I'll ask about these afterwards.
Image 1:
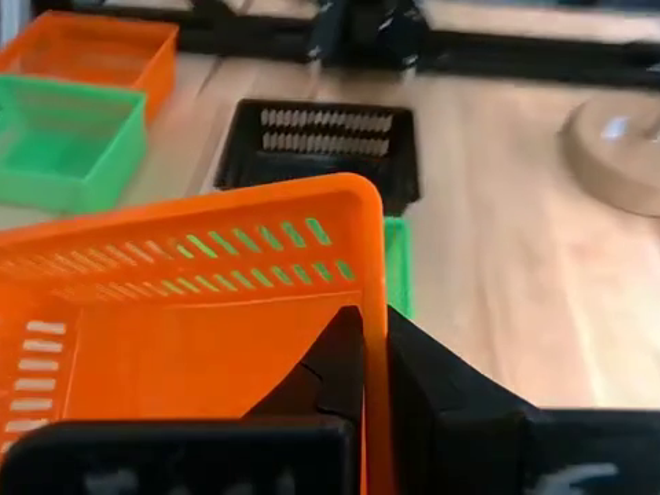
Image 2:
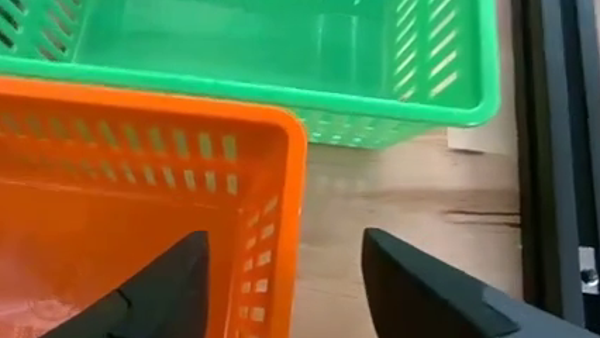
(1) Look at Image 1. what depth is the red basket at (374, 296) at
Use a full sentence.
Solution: Seen from the camera, the red basket at (374, 296) lies at a depth of 9.3 cm.
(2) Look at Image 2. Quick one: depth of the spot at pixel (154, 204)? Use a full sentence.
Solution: The camera sees the spot at pixel (154, 204) at a depth of 16.2 cm.
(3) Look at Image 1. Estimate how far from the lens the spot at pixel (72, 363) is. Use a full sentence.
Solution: From the lens, the spot at pixel (72, 363) is about 17.8 cm away.
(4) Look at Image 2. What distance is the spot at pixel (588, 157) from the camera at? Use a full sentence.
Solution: The camera depth at the spot at pixel (588, 157) is 17.2 cm.
